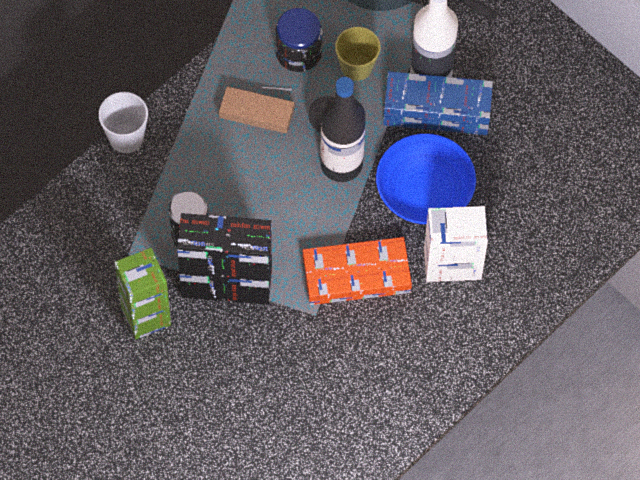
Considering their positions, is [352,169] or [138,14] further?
[138,14]

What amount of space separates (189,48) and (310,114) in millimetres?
973

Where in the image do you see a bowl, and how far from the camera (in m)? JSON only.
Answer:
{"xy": [425, 176], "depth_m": 4.879}

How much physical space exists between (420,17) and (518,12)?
0.31 metres

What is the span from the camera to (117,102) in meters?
4.86

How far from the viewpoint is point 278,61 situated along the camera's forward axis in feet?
16.29

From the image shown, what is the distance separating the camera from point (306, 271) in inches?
187.48

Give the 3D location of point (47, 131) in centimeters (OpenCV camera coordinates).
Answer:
(-54.8, -21.8, 554.0)

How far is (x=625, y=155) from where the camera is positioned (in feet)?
16.09

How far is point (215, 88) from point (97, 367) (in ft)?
1.88

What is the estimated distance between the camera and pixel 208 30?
5806mm

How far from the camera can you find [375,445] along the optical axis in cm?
467.6

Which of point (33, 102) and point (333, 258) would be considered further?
point (33, 102)

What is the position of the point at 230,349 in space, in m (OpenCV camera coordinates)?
(-0.154, 0.189, 4.745)

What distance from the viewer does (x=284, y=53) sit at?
16.111 feet

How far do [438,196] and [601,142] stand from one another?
0.31 metres

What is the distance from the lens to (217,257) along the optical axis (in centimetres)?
460.9
